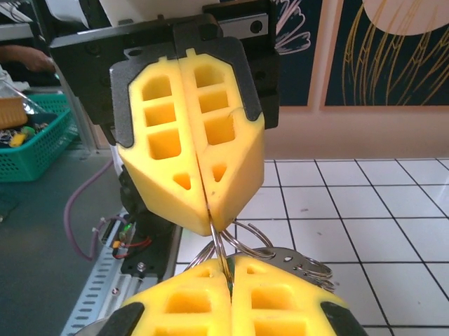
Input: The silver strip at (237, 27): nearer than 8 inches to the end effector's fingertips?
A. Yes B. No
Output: A. Yes
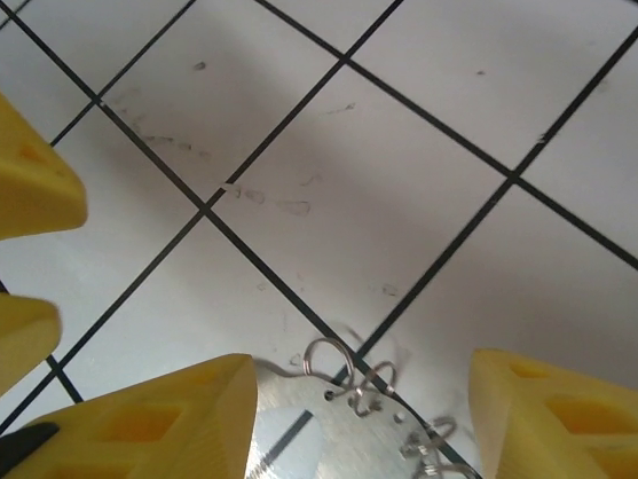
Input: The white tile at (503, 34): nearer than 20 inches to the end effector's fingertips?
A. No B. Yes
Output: B. Yes
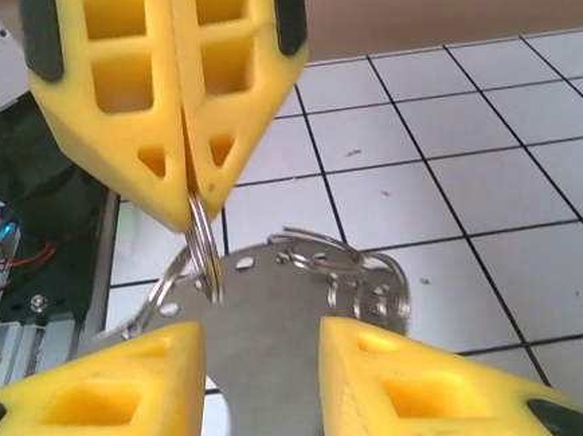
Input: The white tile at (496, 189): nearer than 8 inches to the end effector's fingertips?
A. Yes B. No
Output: B. No
